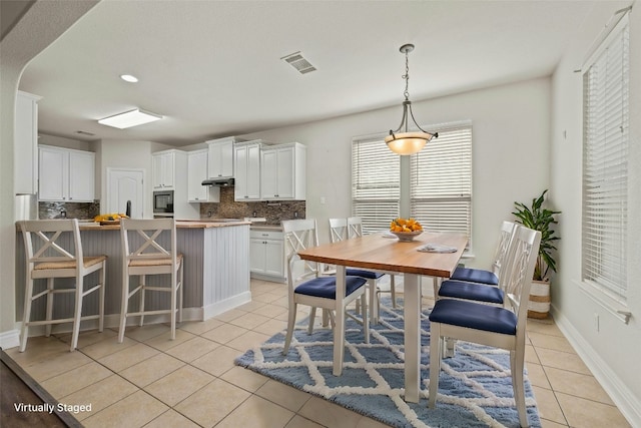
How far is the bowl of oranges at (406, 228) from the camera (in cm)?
265.6
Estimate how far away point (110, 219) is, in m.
3.006
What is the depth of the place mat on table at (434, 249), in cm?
212.3
